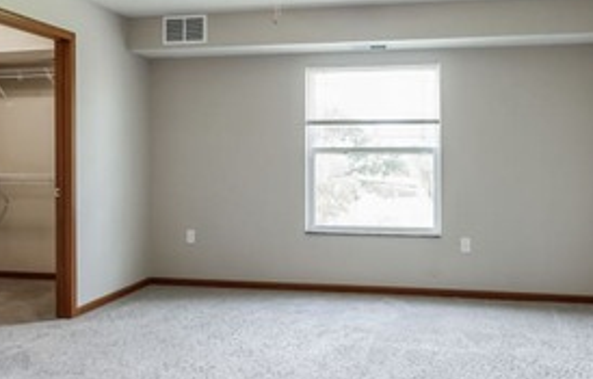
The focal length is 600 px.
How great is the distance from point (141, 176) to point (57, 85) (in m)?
1.28

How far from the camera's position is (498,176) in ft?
15.6

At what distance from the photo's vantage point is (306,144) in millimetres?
5170

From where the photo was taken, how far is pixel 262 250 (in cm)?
531

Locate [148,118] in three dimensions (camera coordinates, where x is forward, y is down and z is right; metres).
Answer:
(5.45, -0.66, -1.33)

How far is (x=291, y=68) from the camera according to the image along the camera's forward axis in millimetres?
5143

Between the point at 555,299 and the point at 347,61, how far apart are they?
2565mm

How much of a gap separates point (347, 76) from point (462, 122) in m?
1.06

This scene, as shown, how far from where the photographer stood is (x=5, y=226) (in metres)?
5.97

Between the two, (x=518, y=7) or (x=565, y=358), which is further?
(x=518, y=7)

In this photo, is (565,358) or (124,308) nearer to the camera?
(565,358)

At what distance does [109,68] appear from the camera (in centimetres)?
479

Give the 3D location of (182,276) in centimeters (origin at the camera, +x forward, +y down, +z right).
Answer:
(549, 76, -101)

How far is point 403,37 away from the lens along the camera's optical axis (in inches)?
178

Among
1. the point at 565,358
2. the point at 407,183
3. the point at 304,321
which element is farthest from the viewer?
the point at 407,183

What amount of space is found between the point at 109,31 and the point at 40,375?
2.67 metres

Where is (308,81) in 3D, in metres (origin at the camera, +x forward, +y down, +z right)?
(5.14, -0.95, 0.11)

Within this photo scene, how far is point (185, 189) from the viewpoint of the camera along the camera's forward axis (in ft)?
17.9

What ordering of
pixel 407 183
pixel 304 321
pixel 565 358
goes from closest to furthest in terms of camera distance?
pixel 565 358, pixel 304 321, pixel 407 183

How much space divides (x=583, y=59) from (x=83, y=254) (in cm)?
411

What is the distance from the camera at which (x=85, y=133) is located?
177 inches

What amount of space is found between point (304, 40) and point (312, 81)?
0.54 metres

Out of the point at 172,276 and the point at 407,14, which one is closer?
the point at 407,14
